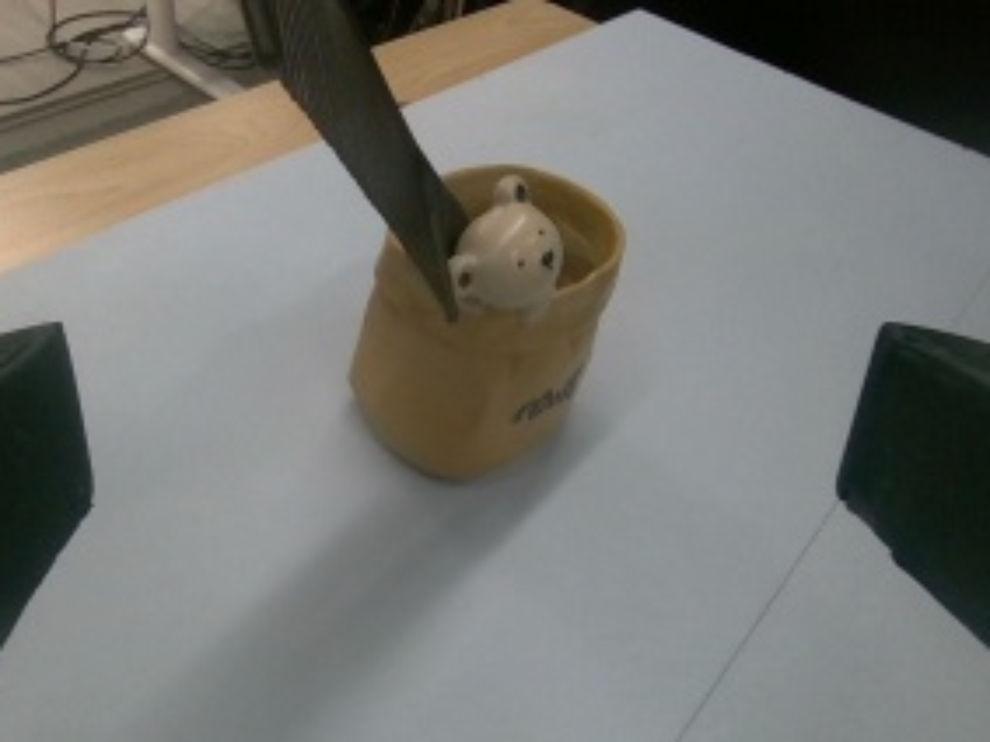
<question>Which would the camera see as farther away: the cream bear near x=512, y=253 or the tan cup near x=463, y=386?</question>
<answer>The tan cup.</answer>
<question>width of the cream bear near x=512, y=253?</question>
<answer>26 millimeters.</answer>
